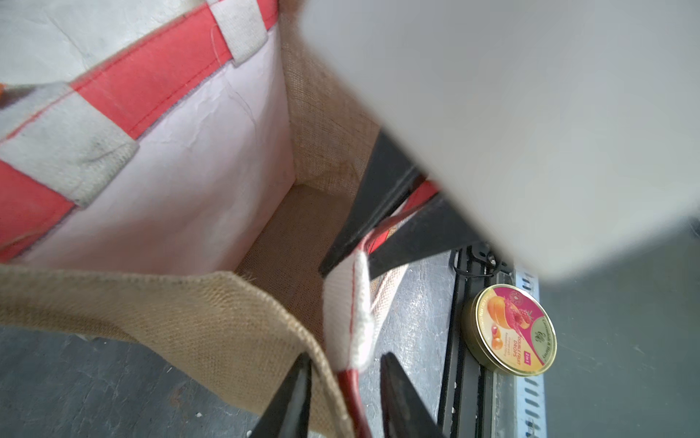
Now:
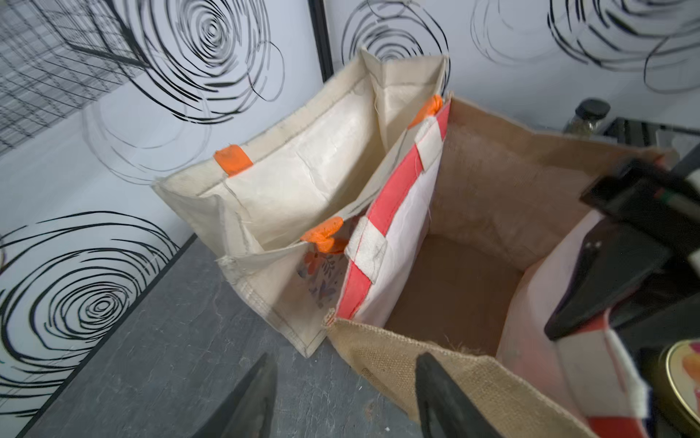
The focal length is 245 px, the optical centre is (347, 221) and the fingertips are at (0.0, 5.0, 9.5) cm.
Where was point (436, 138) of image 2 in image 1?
[253, 16]
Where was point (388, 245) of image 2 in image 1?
[143, 152]
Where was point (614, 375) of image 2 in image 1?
[349, 313]
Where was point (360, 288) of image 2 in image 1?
[29, 209]
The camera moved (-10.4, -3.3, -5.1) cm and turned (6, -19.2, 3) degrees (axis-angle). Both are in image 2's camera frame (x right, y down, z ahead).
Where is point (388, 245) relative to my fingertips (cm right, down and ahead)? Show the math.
Same point in image 1: (143, 152)
Lens distortion: small
With the camera's turn undone = (143, 152) rotated by (-6, 19.2, -3) degrees = (255, 196)
Disparity in x = 255 - 388 = -133 px
Pixels from centre = 255 - 347 = -92 px
Depth = (focal length * move right - pixels from centre * move ahead) / disparity = (245 * (-10.4) - (-92) * (-5.1)) / (-133) = (-2548 - 469.2) / (-133) = -3017.2 / (-133) = 22.7 cm
Right of the camera = (x - centre x) * depth / focal length = (388 - 347) * 22.7 / 245 = 3.8 cm
Down from the camera = (y - centre y) * depth / focal length = (245 - 221) * 22.7 / 245 = 2.2 cm
From the fingertips = (right, down, depth) - fingertips = (3.8, 2.2, 22.7) - (0.0, 5.0, 9.5) = (3.8, -2.8, 13.2) cm
Between the fingers? no
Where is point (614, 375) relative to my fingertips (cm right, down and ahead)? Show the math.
Same point in image 1: (349, 313)
Lens distortion: small
With the camera's turn undone = (349, 313) rotated by (-6, 19.2, -3) degrees = (443, 349)
Disparity in x = 443 - 614 = -171 px
Pixels from centre = 443 - 347 = 96 px
Depth = (focal length * move right - pixels from centre * move ahead) / disparity = (245 * (-10.4) - 96 * (-5.1)) / (-171) = (-2548 - (-489.6)) / (-171) = -2058.4 / (-171) = 12.0 cm
Right of the camera ≈ 13.2 cm
Down from the camera ≈ 7.1 cm
From the fingertips = (right, down, depth) - fingertips = (13.2, 7.1, 12.0) - (0.0, 5.0, 9.5) = (13.2, 2.1, 2.5) cm
Between the fingers? no
